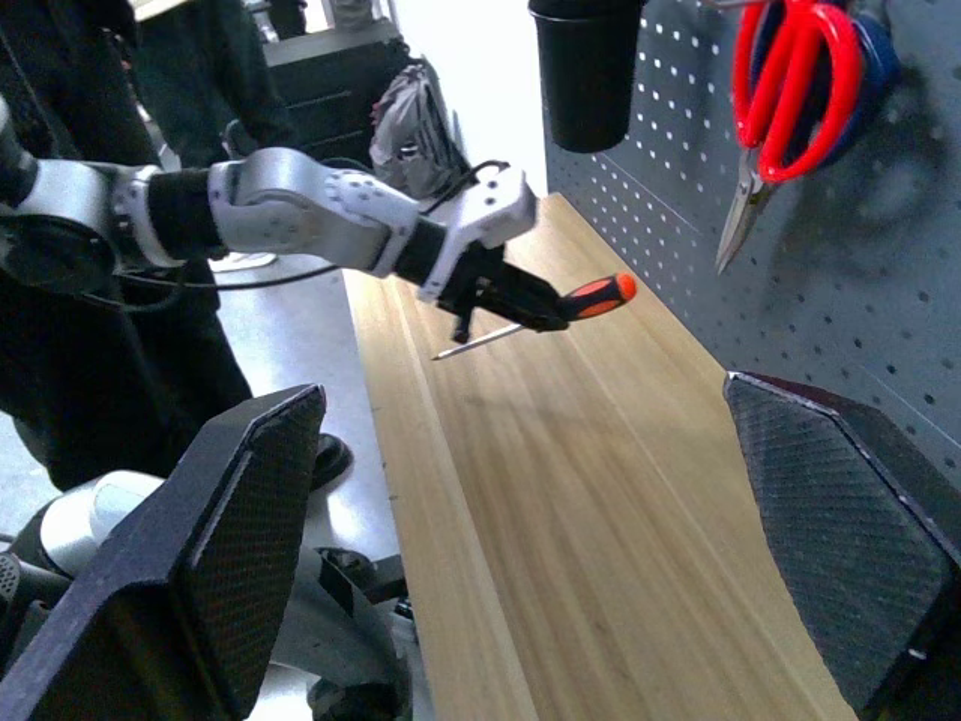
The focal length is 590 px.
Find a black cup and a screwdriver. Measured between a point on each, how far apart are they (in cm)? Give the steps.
Black cup: at (568, 30), depth ≈ 37.8 cm
Screwdriver: at (602, 296), depth ≈ 45.6 cm
Difference in the image plane ≈ 16.8 cm
Depth difference = 45.6 - 37.8 = 7.8 cm
Straight-line distance = sqrt(difference in the image plane^2 + depth difference^2) = sqrt(16.8^2 + 7.8^2) = 18.5 cm
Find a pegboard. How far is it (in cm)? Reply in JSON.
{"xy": [838, 296], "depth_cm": 34.3}
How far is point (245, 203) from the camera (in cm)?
35.2
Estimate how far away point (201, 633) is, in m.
0.062
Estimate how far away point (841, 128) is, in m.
0.264
